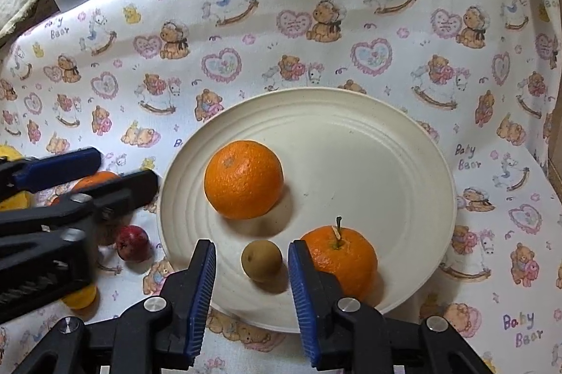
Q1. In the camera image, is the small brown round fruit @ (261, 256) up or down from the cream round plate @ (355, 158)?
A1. Down

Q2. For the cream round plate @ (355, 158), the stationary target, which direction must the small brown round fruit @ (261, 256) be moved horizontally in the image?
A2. Right

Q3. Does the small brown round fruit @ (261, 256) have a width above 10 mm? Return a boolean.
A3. True

